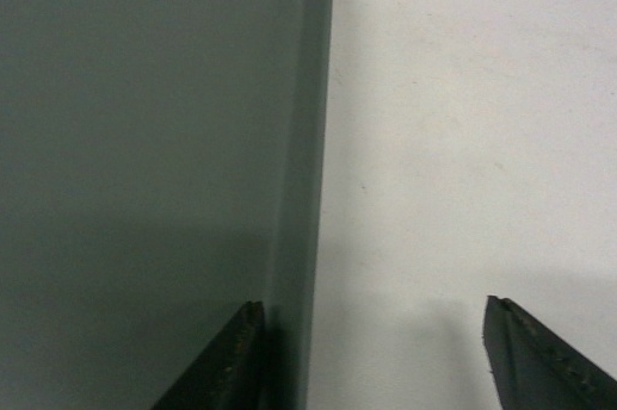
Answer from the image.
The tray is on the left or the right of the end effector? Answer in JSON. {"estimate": "left"}
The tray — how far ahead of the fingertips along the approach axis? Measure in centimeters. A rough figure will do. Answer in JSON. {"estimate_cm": 6}
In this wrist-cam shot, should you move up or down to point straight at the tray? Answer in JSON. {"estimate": "up"}
